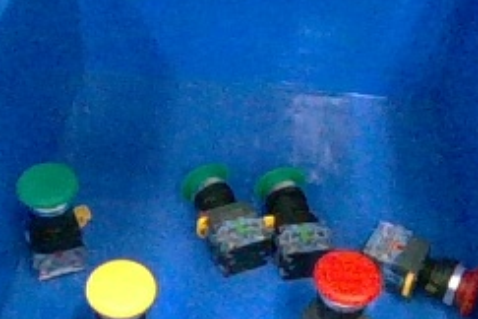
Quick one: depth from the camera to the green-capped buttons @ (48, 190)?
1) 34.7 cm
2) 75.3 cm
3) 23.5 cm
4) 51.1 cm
4
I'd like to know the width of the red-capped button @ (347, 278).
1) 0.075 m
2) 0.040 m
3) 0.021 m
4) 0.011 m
2
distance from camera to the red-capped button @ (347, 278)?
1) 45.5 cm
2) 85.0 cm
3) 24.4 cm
1
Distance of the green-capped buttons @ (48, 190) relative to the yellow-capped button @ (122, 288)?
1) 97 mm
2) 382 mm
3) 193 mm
1
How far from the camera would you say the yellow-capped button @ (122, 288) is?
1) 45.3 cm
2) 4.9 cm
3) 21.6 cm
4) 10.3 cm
1
